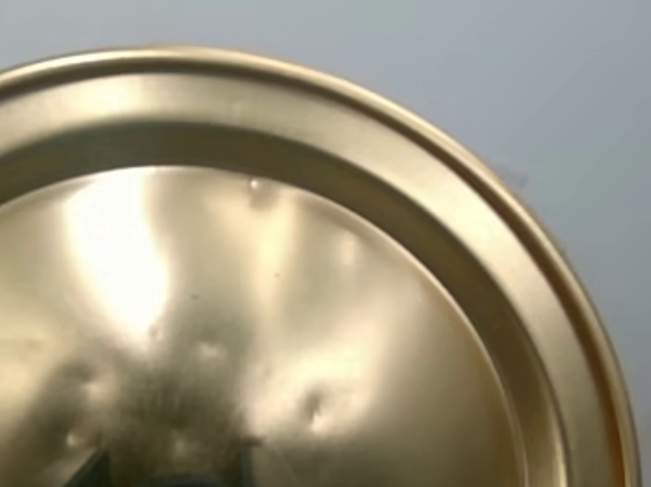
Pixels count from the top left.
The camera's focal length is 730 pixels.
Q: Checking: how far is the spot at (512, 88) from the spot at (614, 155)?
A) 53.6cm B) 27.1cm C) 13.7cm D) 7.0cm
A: D) 7.0cm
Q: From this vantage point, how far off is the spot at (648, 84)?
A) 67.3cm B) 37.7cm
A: B) 37.7cm
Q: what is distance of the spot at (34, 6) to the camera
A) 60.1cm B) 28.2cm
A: B) 28.2cm
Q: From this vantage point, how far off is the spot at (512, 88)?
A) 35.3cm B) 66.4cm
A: A) 35.3cm
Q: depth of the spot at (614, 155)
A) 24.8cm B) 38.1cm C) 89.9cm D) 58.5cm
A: B) 38.1cm
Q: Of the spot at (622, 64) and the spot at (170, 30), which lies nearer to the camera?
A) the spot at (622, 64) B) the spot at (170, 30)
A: B) the spot at (170, 30)
